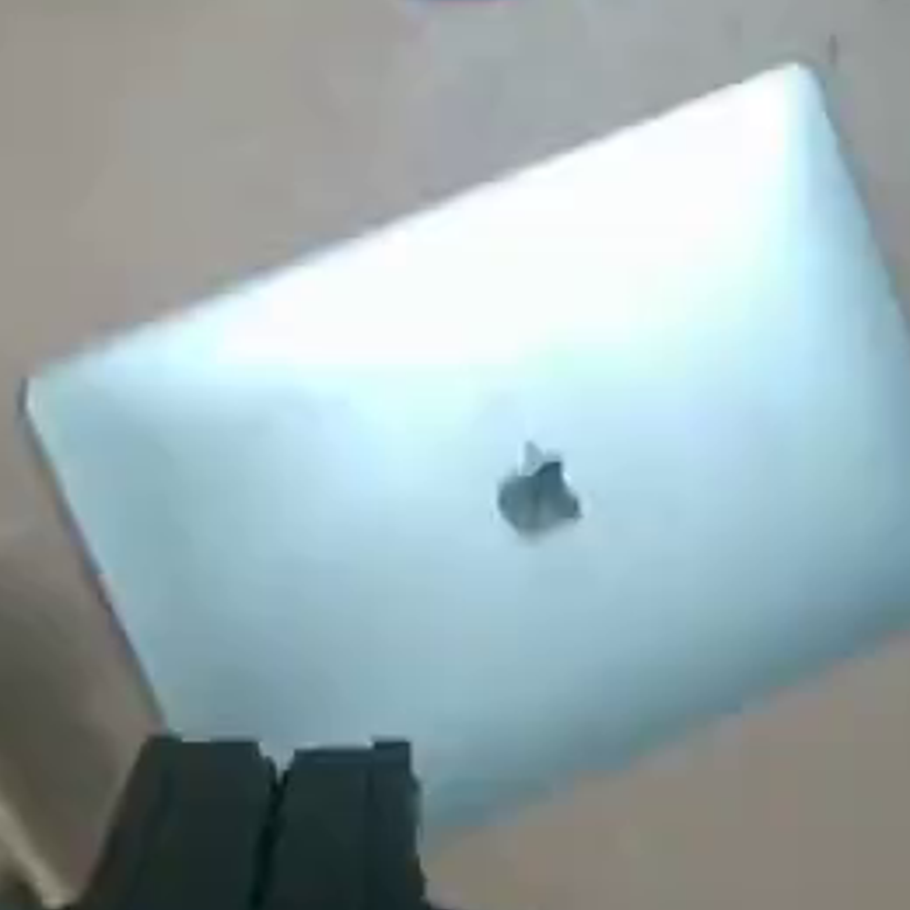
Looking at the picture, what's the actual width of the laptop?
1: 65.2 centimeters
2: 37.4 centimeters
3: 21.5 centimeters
3
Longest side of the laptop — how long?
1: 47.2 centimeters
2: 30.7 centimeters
2
